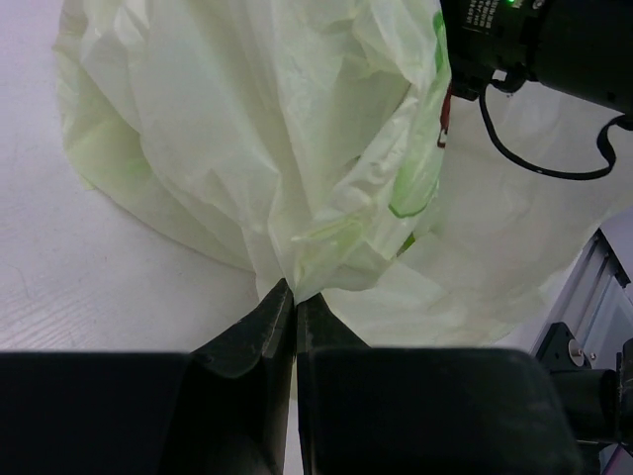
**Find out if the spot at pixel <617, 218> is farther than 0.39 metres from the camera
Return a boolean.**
True

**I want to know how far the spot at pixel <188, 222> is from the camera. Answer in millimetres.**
251 millimetres.

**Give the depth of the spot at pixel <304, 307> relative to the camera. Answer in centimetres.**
11.1 centimetres.

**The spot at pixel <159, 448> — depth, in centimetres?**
2.9 centimetres.

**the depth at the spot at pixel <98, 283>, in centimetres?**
21.9 centimetres.

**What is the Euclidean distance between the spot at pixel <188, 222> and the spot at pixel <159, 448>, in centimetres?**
23.4 centimetres.

